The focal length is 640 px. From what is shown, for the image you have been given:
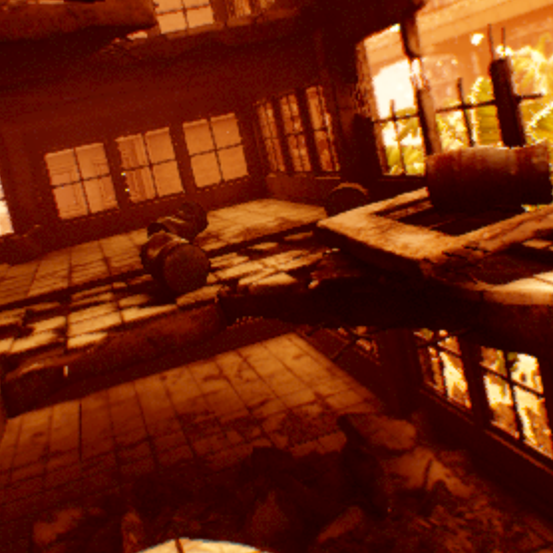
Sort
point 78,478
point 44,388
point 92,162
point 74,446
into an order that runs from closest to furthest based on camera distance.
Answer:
1. point 44,388
2. point 78,478
3. point 74,446
4. point 92,162

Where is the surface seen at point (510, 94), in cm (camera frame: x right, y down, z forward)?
(207, -167, 576)

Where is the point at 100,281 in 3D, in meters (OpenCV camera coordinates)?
(-2.34, 0.03, 8.24)

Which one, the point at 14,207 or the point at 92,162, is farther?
the point at 92,162

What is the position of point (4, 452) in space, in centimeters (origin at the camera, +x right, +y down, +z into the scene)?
(-474, 297, 1109)

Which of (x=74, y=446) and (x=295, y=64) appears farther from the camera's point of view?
(x=74, y=446)

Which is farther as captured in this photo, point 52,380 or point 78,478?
point 78,478

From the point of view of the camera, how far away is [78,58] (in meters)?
6.55

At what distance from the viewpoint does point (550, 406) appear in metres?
6.62

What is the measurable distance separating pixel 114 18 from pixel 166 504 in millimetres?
5058

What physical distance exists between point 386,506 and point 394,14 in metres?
5.11

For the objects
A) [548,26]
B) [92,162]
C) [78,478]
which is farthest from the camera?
[548,26]

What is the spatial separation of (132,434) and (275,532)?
4.99m

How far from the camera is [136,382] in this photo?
13104 mm

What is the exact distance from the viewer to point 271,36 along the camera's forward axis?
8.40m

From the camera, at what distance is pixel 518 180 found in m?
5.11

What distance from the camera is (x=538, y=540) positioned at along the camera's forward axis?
6.77 m

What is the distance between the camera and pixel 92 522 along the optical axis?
6934mm

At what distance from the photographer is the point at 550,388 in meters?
6.55

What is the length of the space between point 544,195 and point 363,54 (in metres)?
4.35

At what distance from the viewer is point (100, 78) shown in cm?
831

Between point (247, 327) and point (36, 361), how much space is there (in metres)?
8.45

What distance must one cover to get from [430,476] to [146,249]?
13.3 ft
